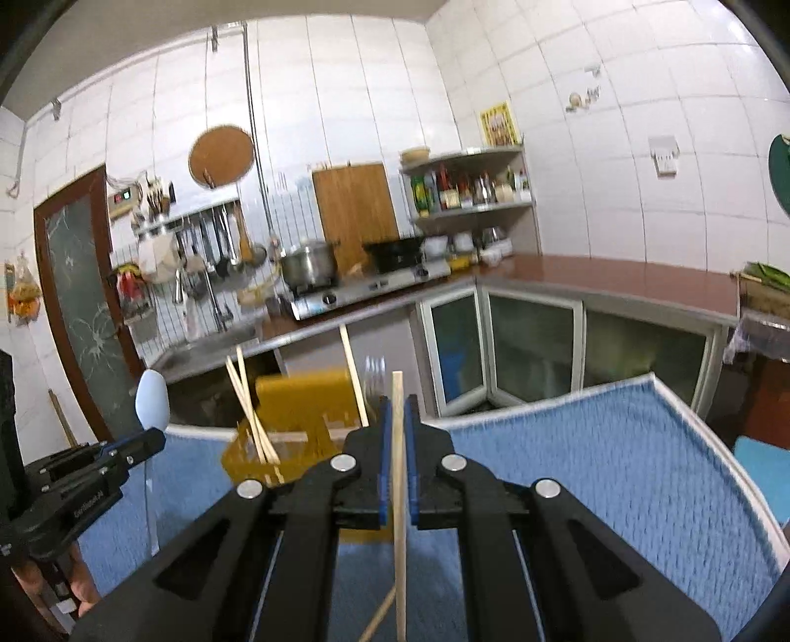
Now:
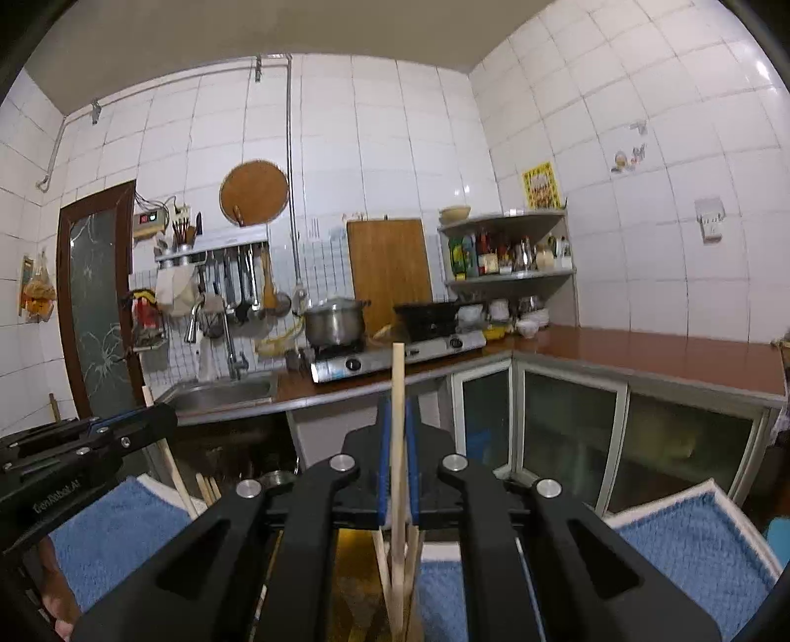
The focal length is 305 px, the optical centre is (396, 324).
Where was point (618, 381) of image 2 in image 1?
[576, 299]
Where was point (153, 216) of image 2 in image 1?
[127, 194]
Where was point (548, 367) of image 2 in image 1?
[511, 290]
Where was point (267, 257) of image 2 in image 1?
[240, 213]
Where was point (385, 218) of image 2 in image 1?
[348, 164]
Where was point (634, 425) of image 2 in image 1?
[593, 340]
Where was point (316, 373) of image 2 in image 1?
[296, 311]
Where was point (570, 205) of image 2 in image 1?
[527, 142]
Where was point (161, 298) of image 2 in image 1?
[145, 267]
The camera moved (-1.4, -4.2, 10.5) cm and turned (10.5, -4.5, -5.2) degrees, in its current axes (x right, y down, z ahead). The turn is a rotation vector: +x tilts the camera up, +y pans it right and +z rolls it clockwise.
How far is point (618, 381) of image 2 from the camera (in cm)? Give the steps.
Same point in image 1: (576, 299)
Lens distortion: too large to triangulate
Estimated depth ~ 72.5 cm
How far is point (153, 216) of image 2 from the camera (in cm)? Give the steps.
Same point in image 1: (127, 194)
Lens distortion: too large to triangulate
Estimated depth ~ 109.0 cm
